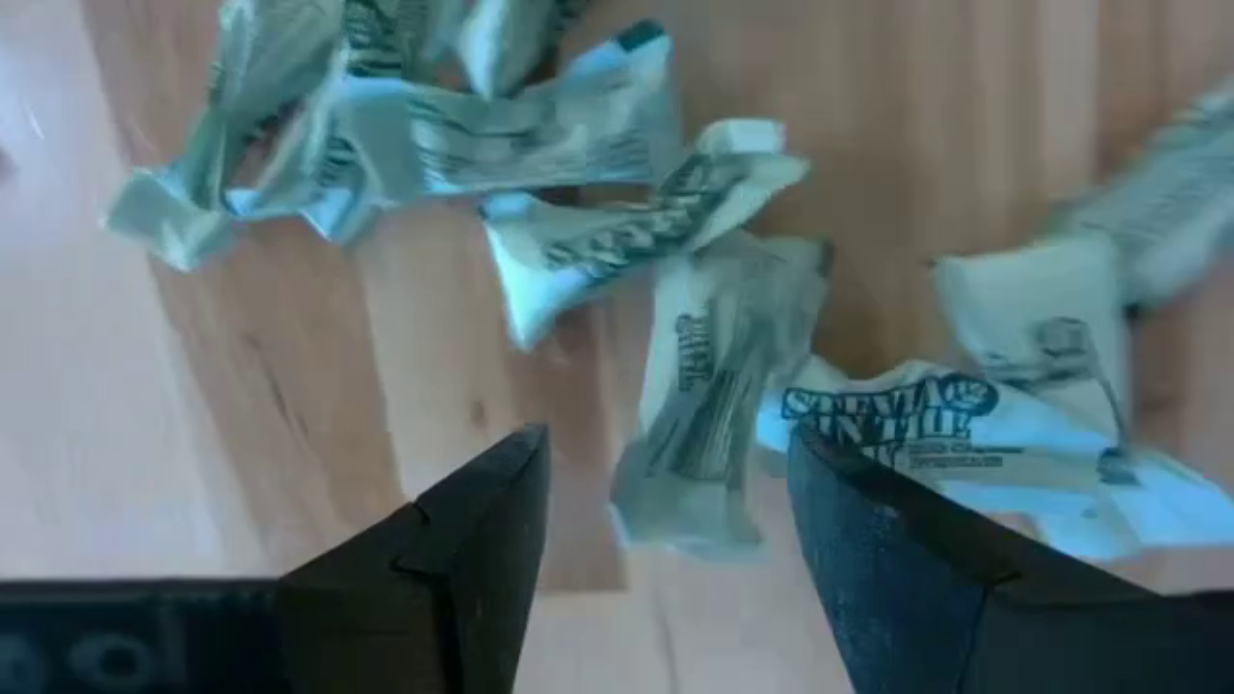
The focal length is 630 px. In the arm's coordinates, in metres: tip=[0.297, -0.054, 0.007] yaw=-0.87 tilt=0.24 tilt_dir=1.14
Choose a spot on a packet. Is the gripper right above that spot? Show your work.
Packet: at (567, 249)
Going straight down, the gripper lands at: (679, 463)
Error right in the image ≈ -0.019 m
Error up in the image ≈ 0.037 m
Image right, in the arm's axes = (cos(yaw), sin(yaw)) = (cos(-0.87), sin(-0.87)) = (0.645, -0.764)
Image up, in the arm's axes = (-sin(yaw), cos(yaw)) = (0.764, 0.645)
Move = error right * image right + error up * image up = -0.019 * (0.645, -0.764) + 0.037 * (0.764, 0.645) = (0.016, 0.038) m
Goal = tip + move = (0.297, -0.054) + (0.016, 0.038) = (0.313, -0.016) m
Distance to move = sqrt(0.016^2 + 0.038^2) = 0.041 m
Lined up (within 0.02 m)? 0.041 >= 0.02, so no
